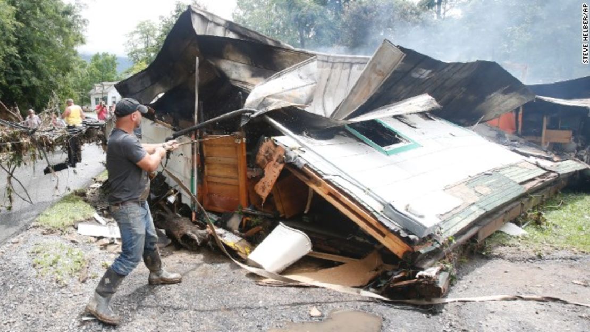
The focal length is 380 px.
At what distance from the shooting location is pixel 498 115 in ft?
32.4

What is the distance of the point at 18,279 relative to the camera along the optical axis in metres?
4.14

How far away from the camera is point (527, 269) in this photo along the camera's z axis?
16.3 ft

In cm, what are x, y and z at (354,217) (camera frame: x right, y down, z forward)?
(69, 61, 448)

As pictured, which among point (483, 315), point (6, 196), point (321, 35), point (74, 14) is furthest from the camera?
point (321, 35)

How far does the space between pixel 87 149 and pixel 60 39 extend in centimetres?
917

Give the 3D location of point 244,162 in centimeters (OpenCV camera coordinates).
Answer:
(-84, -6, 632)

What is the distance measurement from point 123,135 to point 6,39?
17.4 meters

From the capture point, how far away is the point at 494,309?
3.83 meters

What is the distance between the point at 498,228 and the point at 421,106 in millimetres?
2275

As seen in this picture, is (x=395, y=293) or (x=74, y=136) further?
(x=74, y=136)

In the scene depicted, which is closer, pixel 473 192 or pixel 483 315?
pixel 483 315

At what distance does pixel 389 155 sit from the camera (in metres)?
6.07

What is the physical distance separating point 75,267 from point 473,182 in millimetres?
5744

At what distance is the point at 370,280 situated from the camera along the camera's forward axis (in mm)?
4539

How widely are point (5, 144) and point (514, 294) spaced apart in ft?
24.5

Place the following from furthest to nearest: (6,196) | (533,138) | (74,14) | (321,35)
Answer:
(321,35)
(74,14)
(533,138)
(6,196)

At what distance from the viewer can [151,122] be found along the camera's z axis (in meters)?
8.88

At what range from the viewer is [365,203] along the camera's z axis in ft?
14.5

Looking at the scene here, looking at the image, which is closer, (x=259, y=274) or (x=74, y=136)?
(x=259, y=274)

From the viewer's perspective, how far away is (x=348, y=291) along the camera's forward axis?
4.16m

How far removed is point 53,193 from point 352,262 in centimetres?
732

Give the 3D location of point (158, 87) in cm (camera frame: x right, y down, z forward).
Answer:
(-265, -152, 743)
